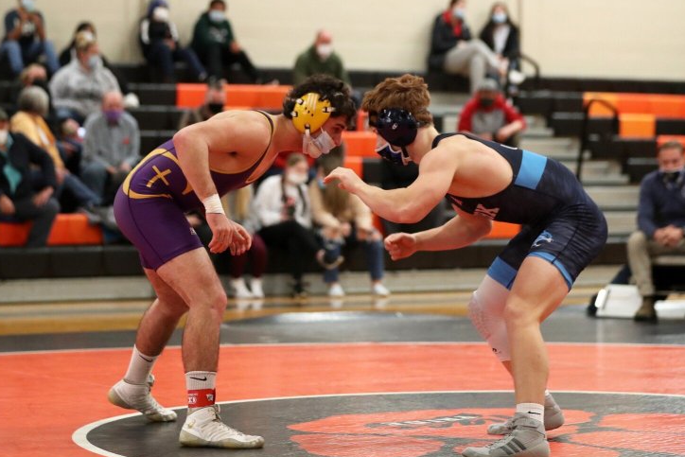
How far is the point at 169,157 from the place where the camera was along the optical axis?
4.78 m

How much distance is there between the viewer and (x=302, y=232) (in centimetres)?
1099

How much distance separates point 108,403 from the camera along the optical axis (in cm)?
540

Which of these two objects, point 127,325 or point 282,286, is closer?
point 127,325

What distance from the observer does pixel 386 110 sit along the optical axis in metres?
4.37

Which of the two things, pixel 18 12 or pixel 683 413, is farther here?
pixel 18 12

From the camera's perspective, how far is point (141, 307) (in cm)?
1011

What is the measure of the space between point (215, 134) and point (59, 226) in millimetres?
6593

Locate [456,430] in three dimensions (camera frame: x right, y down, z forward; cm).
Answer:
(43, 76, 458)

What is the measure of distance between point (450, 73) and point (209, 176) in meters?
11.1

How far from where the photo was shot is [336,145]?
15.9ft

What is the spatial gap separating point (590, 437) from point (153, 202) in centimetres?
189

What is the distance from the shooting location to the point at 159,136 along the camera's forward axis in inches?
479

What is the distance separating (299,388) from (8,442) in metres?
1.67

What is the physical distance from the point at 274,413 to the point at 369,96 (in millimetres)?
1416

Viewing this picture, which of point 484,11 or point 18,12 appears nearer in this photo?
point 18,12

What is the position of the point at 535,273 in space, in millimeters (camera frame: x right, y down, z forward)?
(675, 159, 4247)

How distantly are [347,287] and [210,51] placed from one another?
3824mm

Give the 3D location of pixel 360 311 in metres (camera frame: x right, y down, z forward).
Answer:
(0.14, 0.65, 9.39)

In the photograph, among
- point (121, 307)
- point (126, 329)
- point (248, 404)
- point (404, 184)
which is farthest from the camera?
point (404, 184)

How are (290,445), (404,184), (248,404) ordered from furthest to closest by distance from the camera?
(404,184), (248,404), (290,445)

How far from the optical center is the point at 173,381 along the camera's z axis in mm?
6069

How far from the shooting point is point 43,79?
1174 cm
